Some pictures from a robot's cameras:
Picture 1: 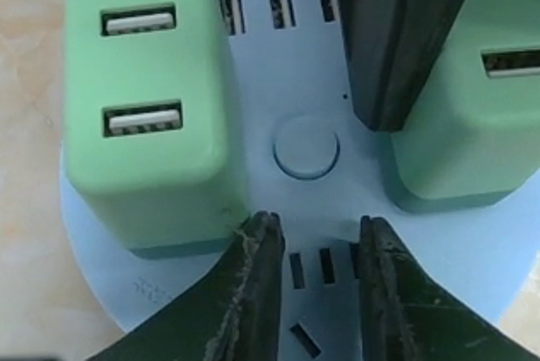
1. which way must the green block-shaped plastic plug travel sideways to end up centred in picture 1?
right
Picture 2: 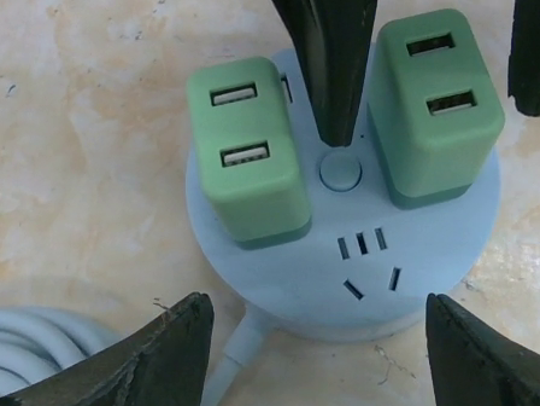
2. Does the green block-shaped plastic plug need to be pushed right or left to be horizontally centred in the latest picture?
left
